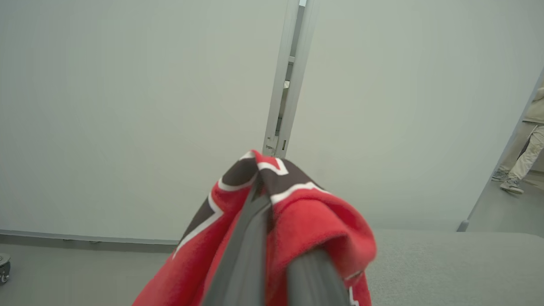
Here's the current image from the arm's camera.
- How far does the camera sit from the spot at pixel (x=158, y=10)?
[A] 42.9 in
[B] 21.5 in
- B
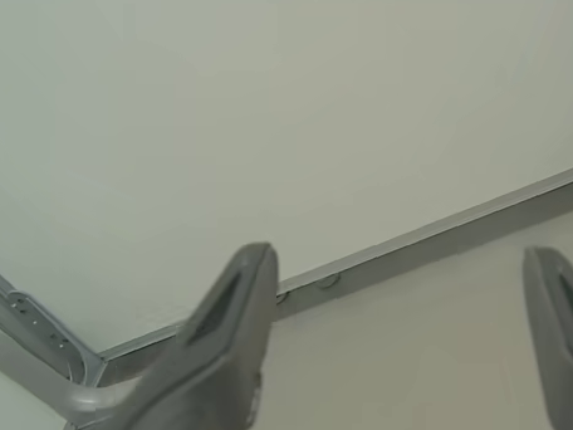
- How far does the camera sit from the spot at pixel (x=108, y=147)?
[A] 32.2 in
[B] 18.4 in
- A
